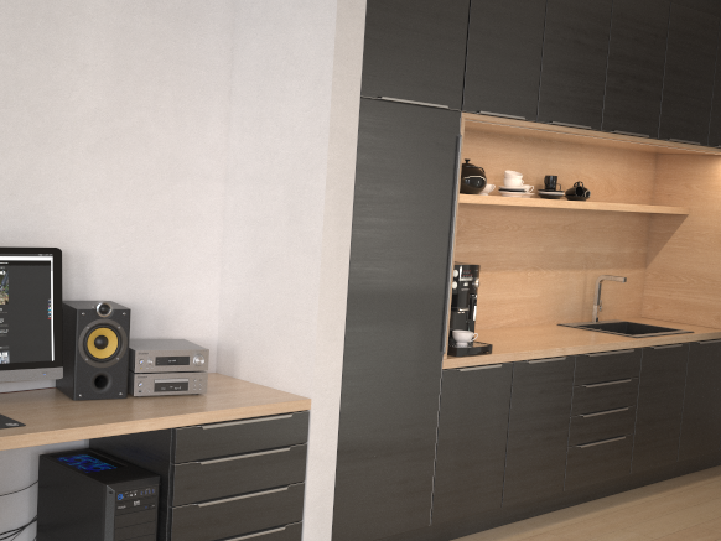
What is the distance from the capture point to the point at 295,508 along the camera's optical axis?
416cm

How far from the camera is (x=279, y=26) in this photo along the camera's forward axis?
4269mm

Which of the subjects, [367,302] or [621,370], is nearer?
[367,302]

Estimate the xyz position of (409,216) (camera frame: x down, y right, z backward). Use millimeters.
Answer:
(-219, 197, -4443)

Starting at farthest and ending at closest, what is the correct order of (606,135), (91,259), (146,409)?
(606,135)
(91,259)
(146,409)

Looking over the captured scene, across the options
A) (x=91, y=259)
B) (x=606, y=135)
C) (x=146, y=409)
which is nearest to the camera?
(x=146, y=409)

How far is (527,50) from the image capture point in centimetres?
487

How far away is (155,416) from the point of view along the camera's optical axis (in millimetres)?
3684

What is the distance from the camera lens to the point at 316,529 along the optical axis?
425cm

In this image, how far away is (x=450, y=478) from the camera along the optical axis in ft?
15.8

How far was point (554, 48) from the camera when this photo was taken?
501 cm

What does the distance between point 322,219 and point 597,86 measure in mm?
1864

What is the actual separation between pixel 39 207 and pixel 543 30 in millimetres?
2363

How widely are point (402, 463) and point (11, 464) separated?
1571 mm

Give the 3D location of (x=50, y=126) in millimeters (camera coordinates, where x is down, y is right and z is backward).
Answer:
(-514, -1112, -3935)

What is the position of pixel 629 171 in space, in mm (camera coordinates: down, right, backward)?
(-595, 1621, -6667)

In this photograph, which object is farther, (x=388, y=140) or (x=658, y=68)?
(x=658, y=68)

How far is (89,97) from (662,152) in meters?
3.92

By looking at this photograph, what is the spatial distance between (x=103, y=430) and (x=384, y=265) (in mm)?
1367

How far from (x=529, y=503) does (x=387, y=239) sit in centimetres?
175

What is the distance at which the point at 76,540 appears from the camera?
375 cm

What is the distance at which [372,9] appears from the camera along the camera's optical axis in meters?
4.18

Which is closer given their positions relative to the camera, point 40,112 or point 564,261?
point 40,112
